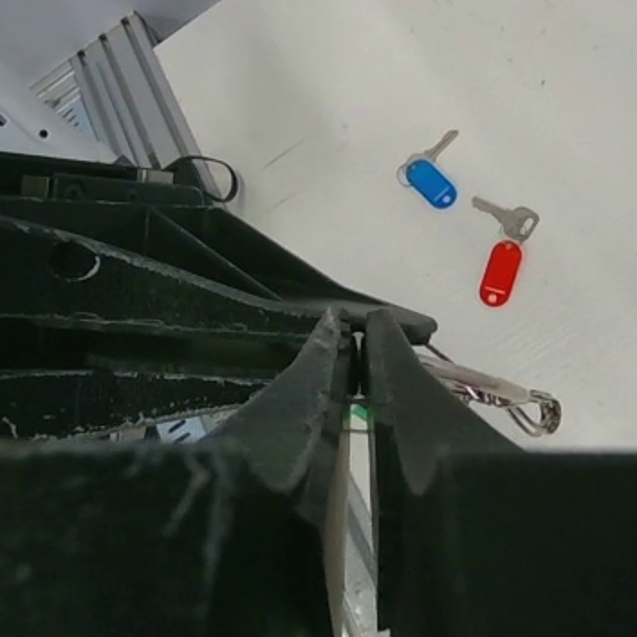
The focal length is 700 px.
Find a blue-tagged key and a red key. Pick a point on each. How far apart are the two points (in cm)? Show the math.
Blue-tagged key: pixel (423, 175), depth ≈ 54.6 cm
Red key: pixel (506, 257), depth ≈ 49.7 cm
Offset in the image plane ≈ 8.3 cm
Depth offset = 54.6 - 49.7 = 4.9 cm
Total distance = √(offset in the image plane² + depth offset²) = √(8.3² + 4.9²) = 9.6 cm
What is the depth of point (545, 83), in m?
0.55
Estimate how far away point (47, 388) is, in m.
0.14
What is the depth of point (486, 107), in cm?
55.7
